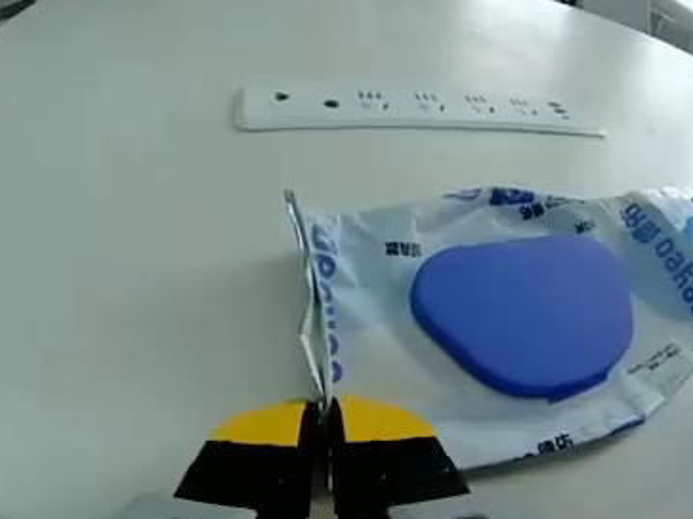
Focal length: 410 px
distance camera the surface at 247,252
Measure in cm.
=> 17 cm from the camera.
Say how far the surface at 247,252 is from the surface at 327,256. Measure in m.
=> Around 0.04 m.
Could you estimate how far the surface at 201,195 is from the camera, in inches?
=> The camera is 7 in from the surface at 201,195.
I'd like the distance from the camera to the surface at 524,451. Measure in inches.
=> I'd say 4 in.
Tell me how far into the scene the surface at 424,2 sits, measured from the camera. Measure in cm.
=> Looks like 48 cm.
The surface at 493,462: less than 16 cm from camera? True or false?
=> true
